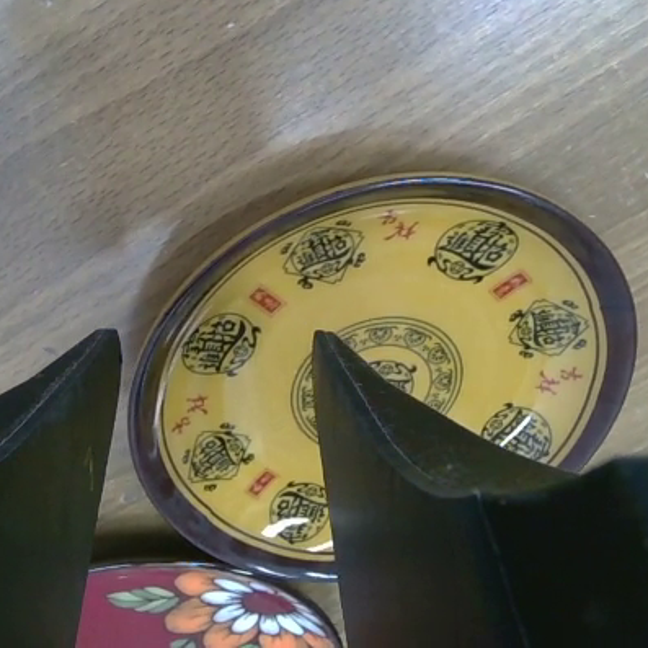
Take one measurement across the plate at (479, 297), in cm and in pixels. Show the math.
Physical size ≈ 14.6 cm
Opposite edges: (138, 467), (612, 260)
Apparent size = sqrt((612 - 138)^2 + (467 - 260)^2) = 517 px
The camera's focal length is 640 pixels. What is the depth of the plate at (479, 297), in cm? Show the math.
Depth = focal length * physical size / apparent size = 640 * 14.6 / 517 = 18.1 cm
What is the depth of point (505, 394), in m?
0.207
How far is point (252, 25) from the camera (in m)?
0.148
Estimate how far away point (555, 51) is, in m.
0.160
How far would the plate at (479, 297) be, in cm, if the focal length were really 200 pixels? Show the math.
Depth = focal length * physical size / apparent size = 200 * 14.6 / 517 = 5.6 cm
